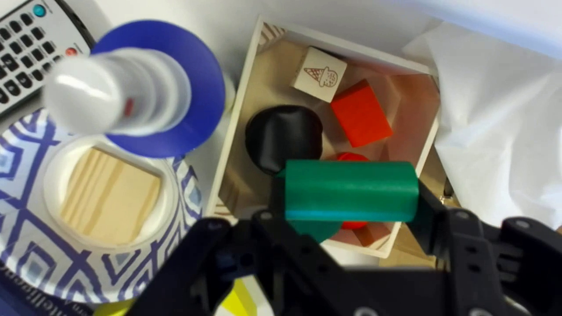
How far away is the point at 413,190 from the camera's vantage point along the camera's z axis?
0.483 feet

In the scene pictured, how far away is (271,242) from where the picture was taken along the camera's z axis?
0.10m

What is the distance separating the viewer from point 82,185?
25.3 cm

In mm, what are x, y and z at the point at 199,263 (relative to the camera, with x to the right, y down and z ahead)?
(-25, 31, 95)

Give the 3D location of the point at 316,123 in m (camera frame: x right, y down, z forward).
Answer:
(0.024, -0.025, 0.232)

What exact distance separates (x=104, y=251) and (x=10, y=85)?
0.465 feet

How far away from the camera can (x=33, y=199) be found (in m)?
0.25

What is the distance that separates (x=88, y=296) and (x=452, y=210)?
25.9 cm

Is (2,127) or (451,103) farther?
(2,127)

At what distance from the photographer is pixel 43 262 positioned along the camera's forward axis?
0.24 meters

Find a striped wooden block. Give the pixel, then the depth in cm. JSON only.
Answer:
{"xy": [110, 197], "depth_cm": 25.8}

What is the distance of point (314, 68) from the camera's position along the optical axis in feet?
0.76

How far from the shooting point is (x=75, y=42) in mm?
221

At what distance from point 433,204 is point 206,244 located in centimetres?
9.3

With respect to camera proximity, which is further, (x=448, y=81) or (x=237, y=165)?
(x=237, y=165)

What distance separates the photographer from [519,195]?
0.22 meters

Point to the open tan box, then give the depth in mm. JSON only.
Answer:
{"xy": [274, 83], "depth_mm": 257}

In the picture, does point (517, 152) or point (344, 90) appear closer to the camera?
point (517, 152)

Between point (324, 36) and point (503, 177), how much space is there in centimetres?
15.5
